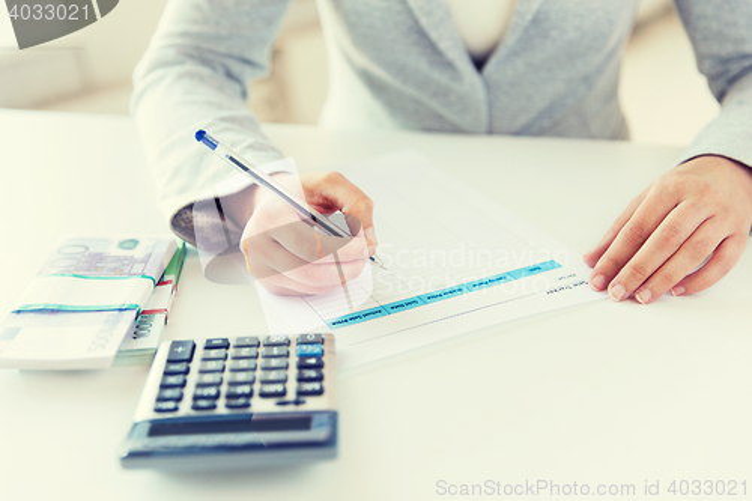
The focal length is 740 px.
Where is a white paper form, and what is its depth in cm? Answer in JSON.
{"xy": [435, 267], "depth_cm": 49.9}
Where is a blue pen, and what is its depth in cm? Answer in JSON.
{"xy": [277, 190], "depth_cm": 46.1}
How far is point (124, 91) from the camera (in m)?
0.66
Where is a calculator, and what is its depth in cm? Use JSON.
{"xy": [236, 403], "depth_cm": 36.8}
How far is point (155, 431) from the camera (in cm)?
35.4
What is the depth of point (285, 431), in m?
0.35
